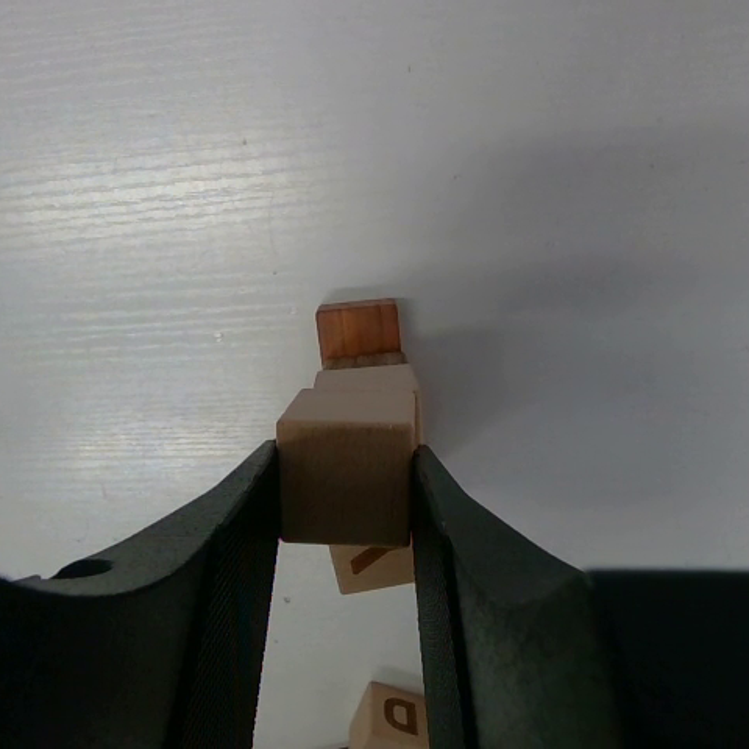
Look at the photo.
Of the two candidates, the lettered block seen at 364,568 and the tan block seen at 347,440, the one nearest the TCP is the tan block.
